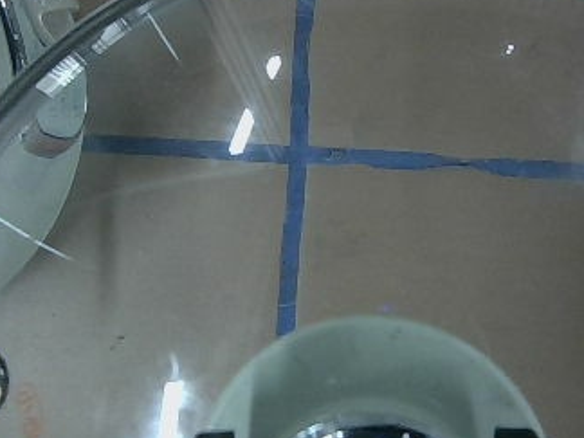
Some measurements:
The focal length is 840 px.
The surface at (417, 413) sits 147 mm from the camera.
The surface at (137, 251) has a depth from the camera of 467 mm.
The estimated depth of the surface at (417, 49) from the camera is 445 mm.
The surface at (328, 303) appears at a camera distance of 465 mm.
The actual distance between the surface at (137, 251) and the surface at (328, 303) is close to 109 mm.
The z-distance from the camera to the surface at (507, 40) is 443 mm.
